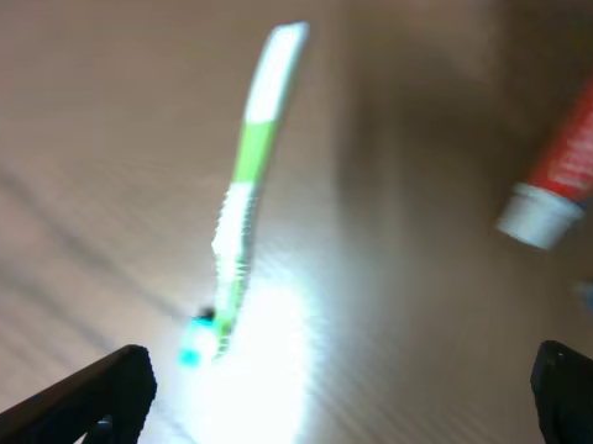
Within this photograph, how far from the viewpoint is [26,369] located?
25.4 centimetres

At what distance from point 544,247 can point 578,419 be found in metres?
0.137

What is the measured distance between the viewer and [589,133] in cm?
16.1

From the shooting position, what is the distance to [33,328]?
0.249 m

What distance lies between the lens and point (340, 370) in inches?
8.49

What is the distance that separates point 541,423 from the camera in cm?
8.6

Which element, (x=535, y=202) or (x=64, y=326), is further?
(x=64, y=326)

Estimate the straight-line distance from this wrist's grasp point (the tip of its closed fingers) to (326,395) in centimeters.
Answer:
13.9

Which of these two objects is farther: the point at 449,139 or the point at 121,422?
the point at 449,139

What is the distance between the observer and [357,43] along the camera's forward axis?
0.642 ft

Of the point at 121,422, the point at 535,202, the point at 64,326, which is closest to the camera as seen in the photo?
the point at 121,422

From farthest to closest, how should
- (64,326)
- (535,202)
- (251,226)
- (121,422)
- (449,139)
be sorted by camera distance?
(64,326)
(251,226)
(449,139)
(535,202)
(121,422)

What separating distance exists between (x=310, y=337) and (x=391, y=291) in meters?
0.050

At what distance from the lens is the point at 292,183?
210 millimetres

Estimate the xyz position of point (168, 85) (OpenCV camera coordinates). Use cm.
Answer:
(-6.6, -7.2, 21.7)

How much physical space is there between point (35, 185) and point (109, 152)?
0.050 metres

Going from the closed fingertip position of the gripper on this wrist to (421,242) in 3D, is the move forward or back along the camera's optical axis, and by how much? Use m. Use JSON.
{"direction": "forward", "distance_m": 0.105}

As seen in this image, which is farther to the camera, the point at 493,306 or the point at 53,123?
the point at 53,123

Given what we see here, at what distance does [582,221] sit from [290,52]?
16.7 cm

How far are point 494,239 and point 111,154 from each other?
0.207m

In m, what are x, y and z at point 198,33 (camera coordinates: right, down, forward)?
(-0.050, -0.097, 0.211)

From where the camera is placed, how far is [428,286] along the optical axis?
0.662 ft

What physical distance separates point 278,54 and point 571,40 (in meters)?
0.140

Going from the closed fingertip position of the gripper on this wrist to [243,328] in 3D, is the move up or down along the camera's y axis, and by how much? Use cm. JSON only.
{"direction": "down", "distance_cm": 2.5}

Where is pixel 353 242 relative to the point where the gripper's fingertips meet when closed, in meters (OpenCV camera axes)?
(0.022, -0.023, 0.112)

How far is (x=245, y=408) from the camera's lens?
229 millimetres

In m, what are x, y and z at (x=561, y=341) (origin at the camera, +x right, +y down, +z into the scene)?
(0.135, 0.061, 0.191)
